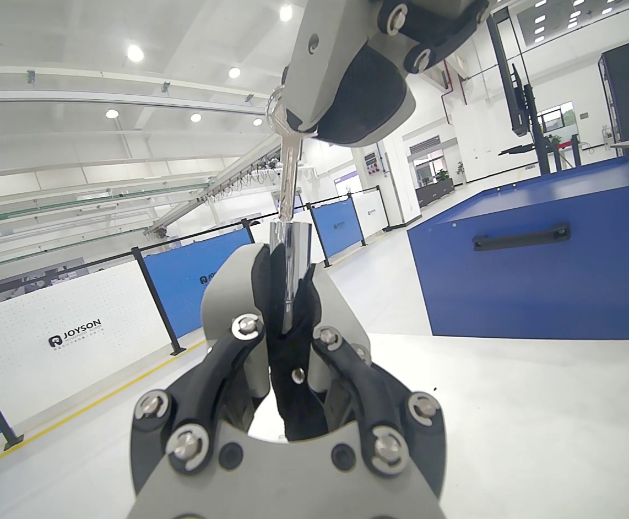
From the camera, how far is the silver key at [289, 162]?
0.4 ft.
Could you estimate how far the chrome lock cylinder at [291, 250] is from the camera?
0.4 ft.
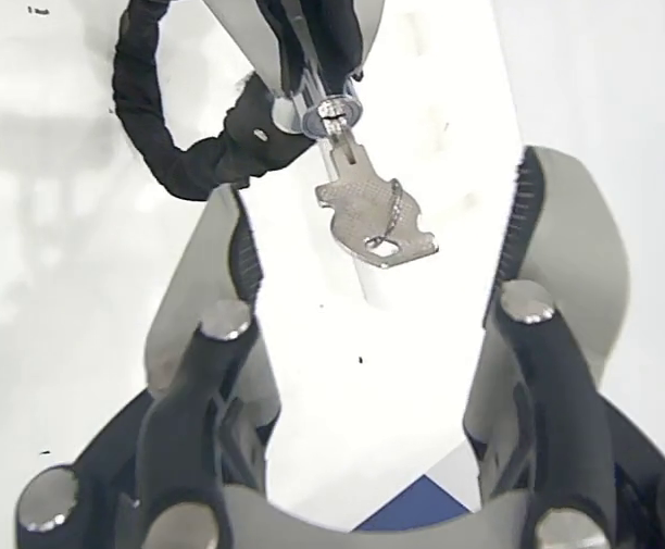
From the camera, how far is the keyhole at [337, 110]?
0.5 ft.
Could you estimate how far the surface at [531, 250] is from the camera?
0.3 ft.
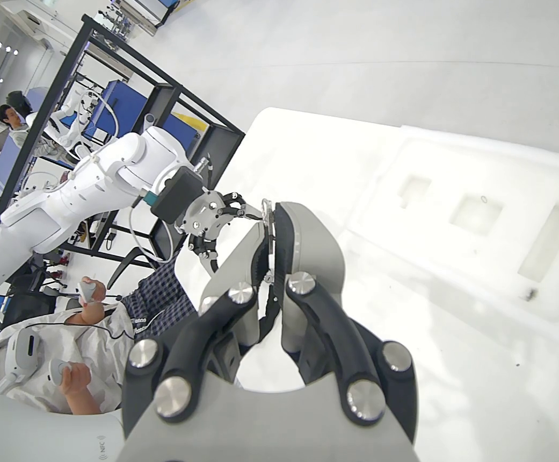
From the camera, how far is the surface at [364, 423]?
0.2 ft.
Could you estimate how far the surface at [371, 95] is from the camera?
4.4 ft.
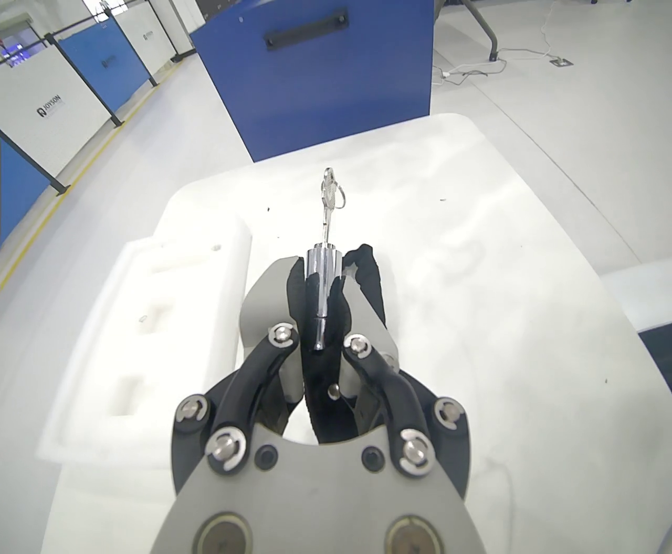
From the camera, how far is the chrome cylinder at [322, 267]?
0.4 ft.
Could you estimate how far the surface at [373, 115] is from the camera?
1.6 ft.
